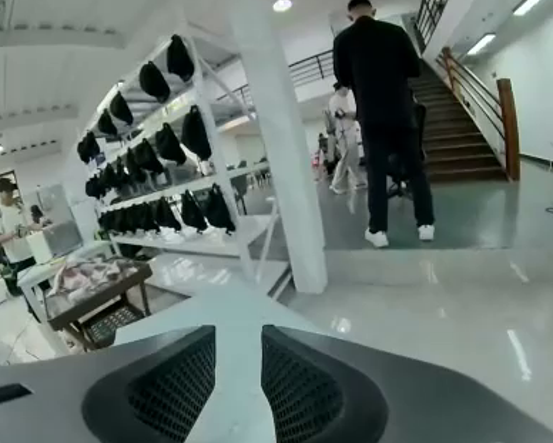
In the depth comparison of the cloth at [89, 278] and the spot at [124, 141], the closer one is the cloth at [89, 278].
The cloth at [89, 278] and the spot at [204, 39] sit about 1.55 m from each other.
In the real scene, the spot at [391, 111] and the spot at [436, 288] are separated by 1.22 m, point to point.
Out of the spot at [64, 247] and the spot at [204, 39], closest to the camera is the spot at [204, 39].
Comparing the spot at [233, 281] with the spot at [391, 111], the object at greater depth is the spot at [233, 281].
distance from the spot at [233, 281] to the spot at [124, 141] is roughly 2.15 m
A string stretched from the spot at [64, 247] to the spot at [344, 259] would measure 2.28 m.
